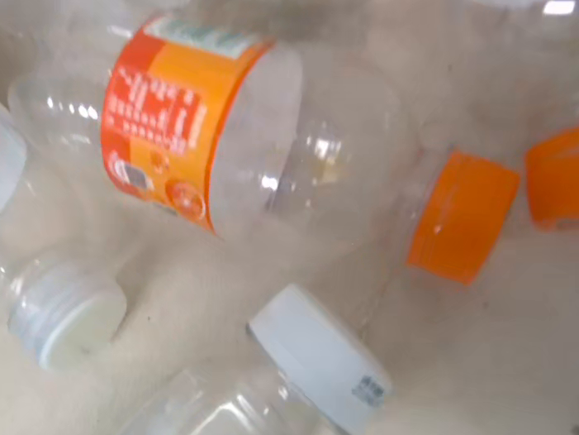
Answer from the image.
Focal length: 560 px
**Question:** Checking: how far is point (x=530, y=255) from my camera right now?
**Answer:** The distance from the camera to point (x=530, y=255) is 18.8 centimeters.

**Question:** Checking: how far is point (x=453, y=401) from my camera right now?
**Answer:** The distance from the camera to point (x=453, y=401) is 18.2 centimeters.

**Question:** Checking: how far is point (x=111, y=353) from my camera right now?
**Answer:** The distance from the camera to point (x=111, y=353) is 21.0 centimeters.

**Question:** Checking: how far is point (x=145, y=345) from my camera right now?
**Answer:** The distance from the camera to point (x=145, y=345) is 20.8 centimeters.

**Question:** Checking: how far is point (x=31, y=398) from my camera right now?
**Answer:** The distance from the camera to point (x=31, y=398) is 21.3 centimeters.

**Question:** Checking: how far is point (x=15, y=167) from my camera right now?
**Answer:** The distance from the camera to point (x=15, y=167) is 19.1 centimeters.

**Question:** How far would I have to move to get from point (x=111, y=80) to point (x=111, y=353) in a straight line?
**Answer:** In the real scene, point (x=111, y=80) and point (x=111, y=353) are separated by 10.0 centimeters, point to point.

